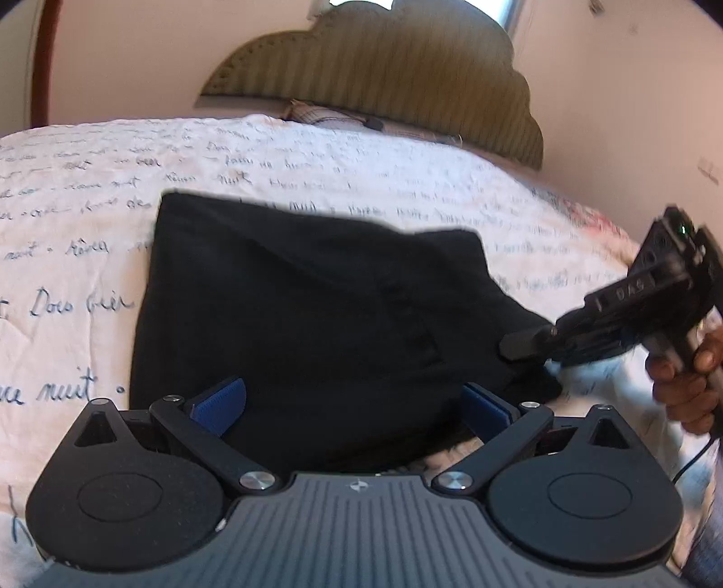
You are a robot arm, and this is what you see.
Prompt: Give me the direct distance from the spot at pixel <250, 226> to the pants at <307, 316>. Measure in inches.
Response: 3.6 in

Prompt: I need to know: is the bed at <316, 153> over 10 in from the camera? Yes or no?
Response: Yes

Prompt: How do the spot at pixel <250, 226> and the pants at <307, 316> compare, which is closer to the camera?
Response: The pants at <307, 316>

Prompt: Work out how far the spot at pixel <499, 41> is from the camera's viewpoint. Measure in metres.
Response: 1.319 m

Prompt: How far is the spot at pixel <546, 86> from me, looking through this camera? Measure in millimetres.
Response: 1617 mm

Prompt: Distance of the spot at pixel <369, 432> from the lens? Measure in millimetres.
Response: 139 mm

